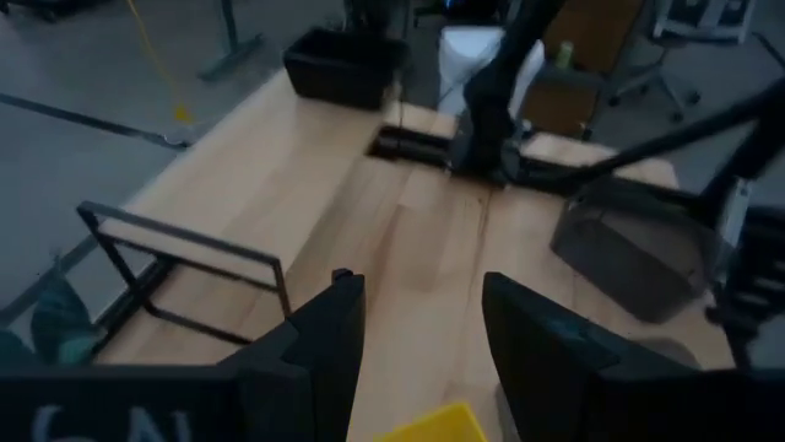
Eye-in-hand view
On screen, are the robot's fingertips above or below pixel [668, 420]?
above
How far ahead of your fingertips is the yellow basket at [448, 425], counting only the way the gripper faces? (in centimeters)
20.1
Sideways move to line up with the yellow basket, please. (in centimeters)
4.1 right
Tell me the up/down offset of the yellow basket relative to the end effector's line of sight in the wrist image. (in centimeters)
26.1 down
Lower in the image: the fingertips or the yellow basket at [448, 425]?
the yellow basket at [448, 425]
